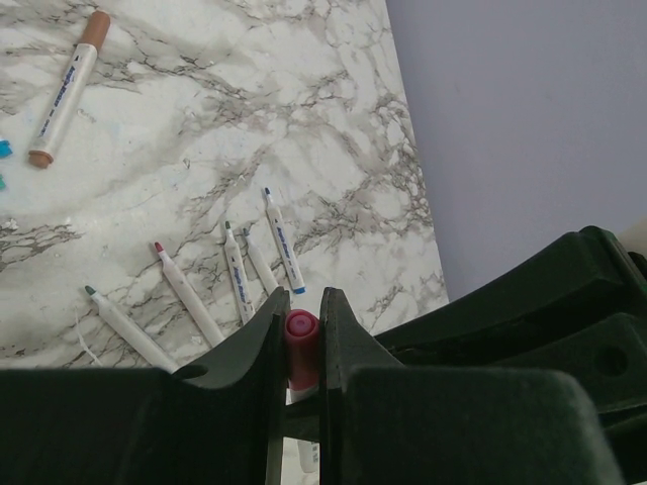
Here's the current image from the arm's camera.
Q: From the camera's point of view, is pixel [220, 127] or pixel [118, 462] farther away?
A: Pixel [220, 127]
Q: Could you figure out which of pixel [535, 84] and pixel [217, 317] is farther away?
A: Pixel [535, 84]
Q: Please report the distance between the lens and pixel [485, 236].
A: 0.681 metres
